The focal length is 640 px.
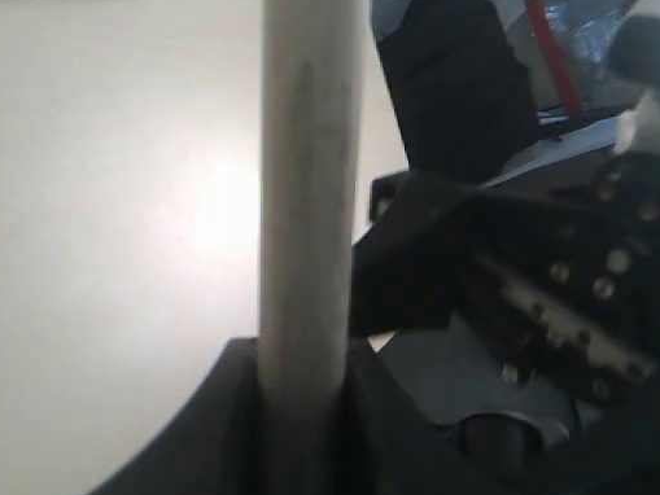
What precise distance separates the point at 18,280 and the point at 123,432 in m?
0.112

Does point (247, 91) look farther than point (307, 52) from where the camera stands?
Yes

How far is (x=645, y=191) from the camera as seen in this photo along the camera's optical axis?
19.6cm

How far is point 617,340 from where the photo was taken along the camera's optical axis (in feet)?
0.655

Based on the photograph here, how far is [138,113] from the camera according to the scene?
452 millimetres

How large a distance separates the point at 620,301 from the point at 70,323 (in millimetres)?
292

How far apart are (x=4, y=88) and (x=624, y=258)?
13.04 inches

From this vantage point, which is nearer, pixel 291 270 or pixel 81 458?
pixel 291 270

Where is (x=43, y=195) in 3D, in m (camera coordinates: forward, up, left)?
(0.367, 0.031, 0.168)

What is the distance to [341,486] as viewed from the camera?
10.1cm

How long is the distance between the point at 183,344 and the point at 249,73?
28.3 cm

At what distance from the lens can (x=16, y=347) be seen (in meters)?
0.334

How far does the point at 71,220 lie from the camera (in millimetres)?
381

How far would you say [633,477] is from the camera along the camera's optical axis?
14.9 cm

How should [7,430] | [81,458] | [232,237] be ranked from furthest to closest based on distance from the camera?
[232,237] > [81,458] > [7,430]

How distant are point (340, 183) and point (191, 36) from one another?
1.620 ft

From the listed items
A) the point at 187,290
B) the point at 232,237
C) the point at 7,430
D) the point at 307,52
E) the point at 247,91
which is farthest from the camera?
the point at 247,91

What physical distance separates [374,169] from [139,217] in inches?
16.77

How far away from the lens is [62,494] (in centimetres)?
34.3

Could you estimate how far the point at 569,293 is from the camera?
20.6 centimetres

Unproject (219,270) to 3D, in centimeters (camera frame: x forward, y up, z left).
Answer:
(50.0, -1.8, 8.7)

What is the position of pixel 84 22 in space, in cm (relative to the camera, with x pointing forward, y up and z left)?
(42.3, 15.3, 16.7)
